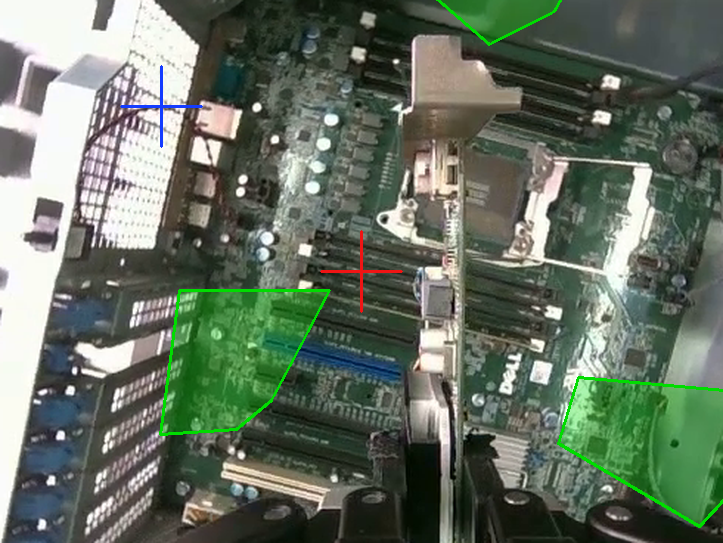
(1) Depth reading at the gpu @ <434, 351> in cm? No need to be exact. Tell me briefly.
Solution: Approximately 15 centimetres.
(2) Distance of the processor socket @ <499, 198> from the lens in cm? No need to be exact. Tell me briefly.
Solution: Approximately 34 centimetres.
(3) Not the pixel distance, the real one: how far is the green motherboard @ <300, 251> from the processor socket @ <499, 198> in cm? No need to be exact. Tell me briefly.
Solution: I get 12 centimetres.
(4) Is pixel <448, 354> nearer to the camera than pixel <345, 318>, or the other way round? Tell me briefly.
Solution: Pixel <448, 354>, I think.
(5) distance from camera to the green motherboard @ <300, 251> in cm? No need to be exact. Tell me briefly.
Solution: That's 34 centimetres.
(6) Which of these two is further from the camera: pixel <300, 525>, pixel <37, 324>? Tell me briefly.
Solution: Pixel <37, 324> is further.
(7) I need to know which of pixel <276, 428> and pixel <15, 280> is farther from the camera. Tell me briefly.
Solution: I think pixel <276, 428>.
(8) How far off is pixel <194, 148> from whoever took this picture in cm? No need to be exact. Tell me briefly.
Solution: It's roughly 33 centimetres from the lens.
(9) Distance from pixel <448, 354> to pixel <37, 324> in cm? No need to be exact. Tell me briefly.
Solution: I'd say 15 centimetres.
